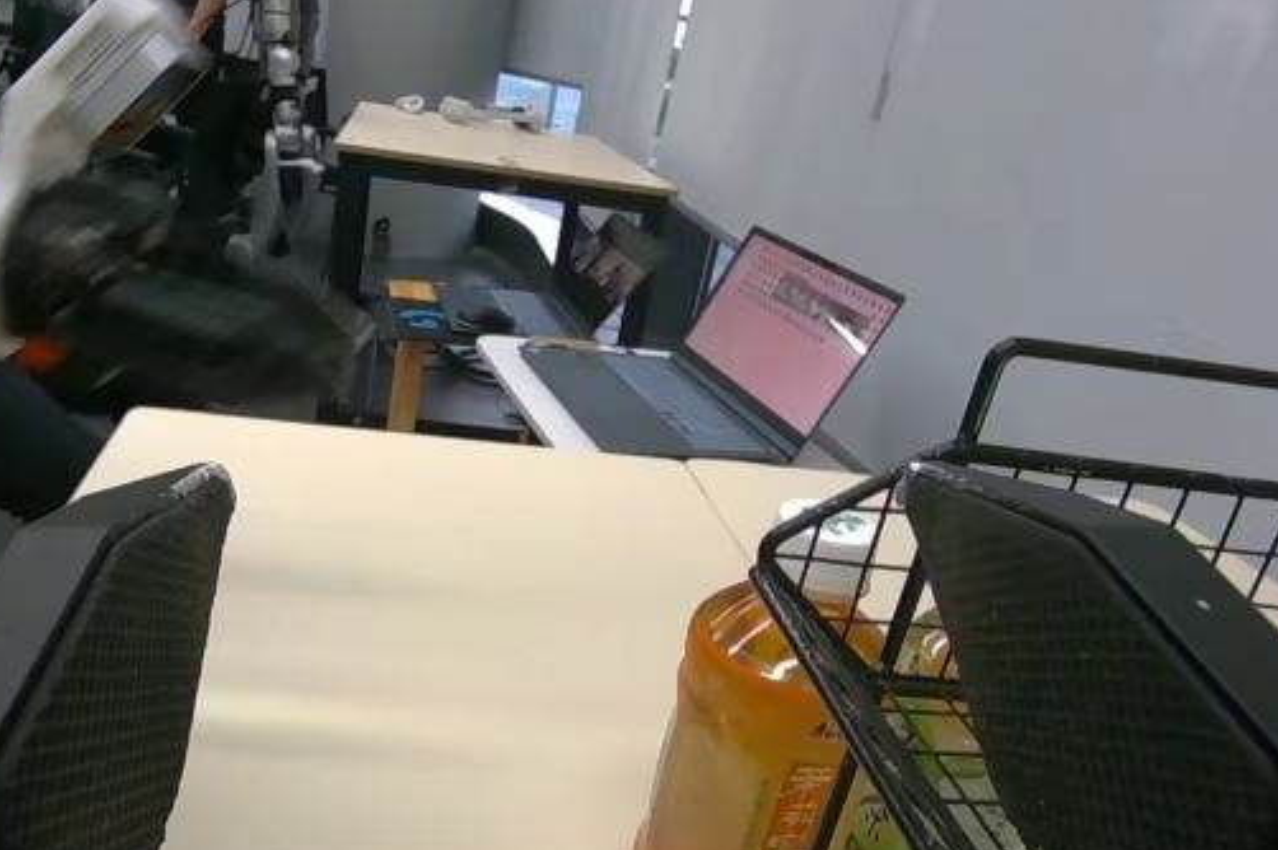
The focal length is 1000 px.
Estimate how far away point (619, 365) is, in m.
1.32
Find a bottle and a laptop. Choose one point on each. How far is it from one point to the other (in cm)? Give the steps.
Bottle: pixel (752, 759), depth ≈ 30.3 cm
Laptop: pixel (790, 321), depth ≈ 118.9 cm
Gap across the image ≈ 34.2 cm
Depth gap = 118.9 − 30.3 = 88.6 cm
Straight-line distance = √(gap across the image² + depth gap²) = √(34.2² + 88.6²) = 95.0 cm
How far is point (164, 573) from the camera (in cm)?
8.2
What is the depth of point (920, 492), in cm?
10.5
